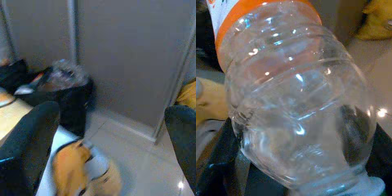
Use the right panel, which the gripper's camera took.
[request] is the spot at <385, 184> closer than 49 mm to the camera
[reply] no
[request] Identify whichever of the spot at <357, 179> and the spot at <373, 17> lies farther from the camera. Reply in plain English.
[reply] Measured from the camera, the farther of the spot at <357, 179> and the spot at <373, 17> is the spot at <373, 17>.
[request] Of the spot at <219, 142> and the spot at <379, 23>, which one is farther from the camera? Reply in plain English.
[reply] Between the spot at <219, 142> and the spot at <379, 23>, the one that lies farther from the camera is the spot at <379, 23>.
